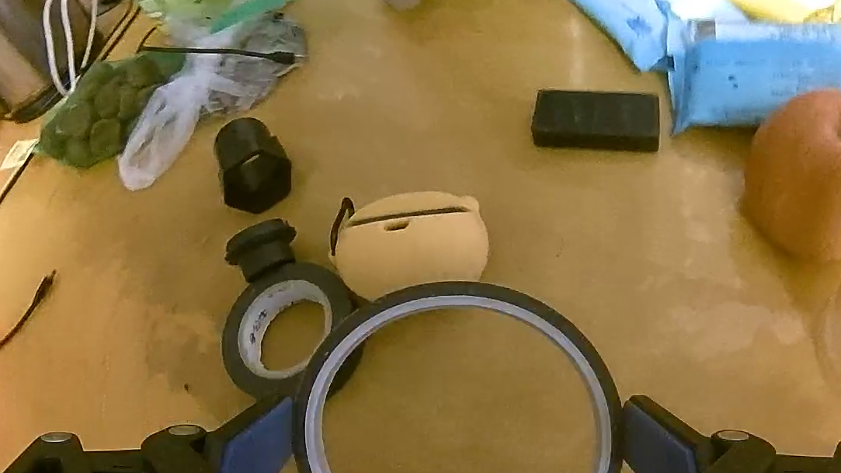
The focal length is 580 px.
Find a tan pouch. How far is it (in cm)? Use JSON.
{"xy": [414, 249], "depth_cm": 24.9}
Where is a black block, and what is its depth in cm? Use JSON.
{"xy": [596, 121], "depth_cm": 29.5}
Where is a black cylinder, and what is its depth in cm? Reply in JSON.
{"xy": [252, 164], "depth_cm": 31.0}
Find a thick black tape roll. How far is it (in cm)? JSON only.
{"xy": [282, 331], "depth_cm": 29.2}
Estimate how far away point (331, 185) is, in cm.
33.5
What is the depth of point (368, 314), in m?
0.139
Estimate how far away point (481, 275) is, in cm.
28.1
